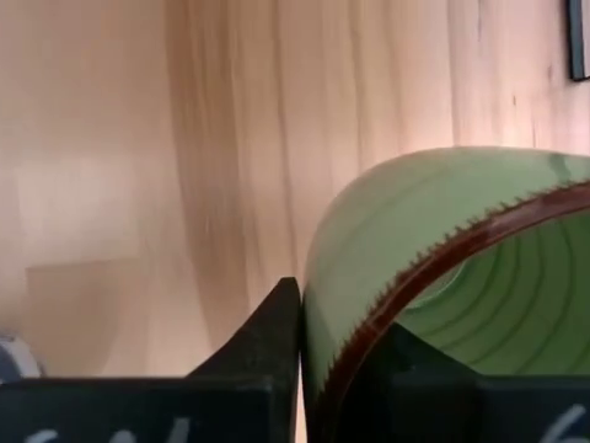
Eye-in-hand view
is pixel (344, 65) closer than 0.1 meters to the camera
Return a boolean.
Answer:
false
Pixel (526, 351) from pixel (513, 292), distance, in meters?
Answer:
roughly 0.017 meters
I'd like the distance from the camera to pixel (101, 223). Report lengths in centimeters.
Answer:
roughly 16.7 centimeters
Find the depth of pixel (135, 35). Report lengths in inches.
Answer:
roughly 6.7 inches
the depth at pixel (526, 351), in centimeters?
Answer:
roughly 11.7 centimeters
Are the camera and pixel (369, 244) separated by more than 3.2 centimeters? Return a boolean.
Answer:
true
